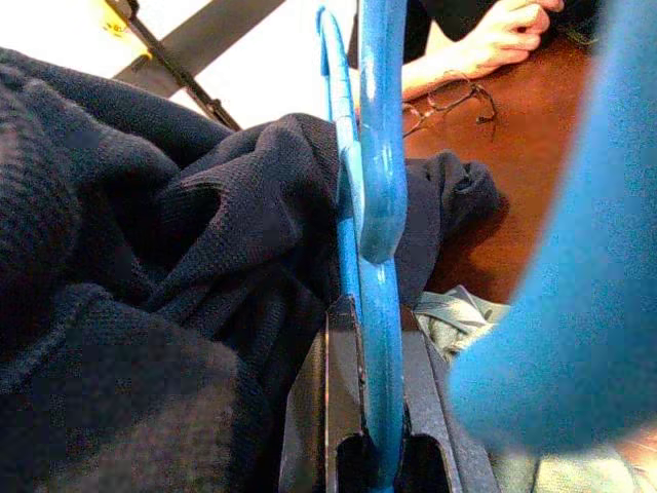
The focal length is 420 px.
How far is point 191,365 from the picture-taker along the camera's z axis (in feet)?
0.25

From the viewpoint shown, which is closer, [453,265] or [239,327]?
[239,327]

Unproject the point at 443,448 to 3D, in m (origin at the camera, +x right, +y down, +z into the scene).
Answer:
(0.017, 0.031, 0.062)

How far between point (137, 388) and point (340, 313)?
4.0cm

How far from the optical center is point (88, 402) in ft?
0.21

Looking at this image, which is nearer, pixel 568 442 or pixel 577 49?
pixel 568 442

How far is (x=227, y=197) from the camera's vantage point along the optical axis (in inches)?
3.69

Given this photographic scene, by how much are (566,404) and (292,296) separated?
0.212 feet

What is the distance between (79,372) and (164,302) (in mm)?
22

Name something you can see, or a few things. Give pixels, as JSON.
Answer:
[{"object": "blue hanger", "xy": [372, 154]}]

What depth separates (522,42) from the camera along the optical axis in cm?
48.2

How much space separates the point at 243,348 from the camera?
102 mm

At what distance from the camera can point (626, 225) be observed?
2.36 inches

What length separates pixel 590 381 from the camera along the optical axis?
0.218 feet

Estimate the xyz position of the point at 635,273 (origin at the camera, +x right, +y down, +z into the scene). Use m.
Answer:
(0.044, 0.005, 0.059)

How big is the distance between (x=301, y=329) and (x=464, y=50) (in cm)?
53.6

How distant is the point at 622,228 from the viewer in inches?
2.37

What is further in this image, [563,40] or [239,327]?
[563,40]
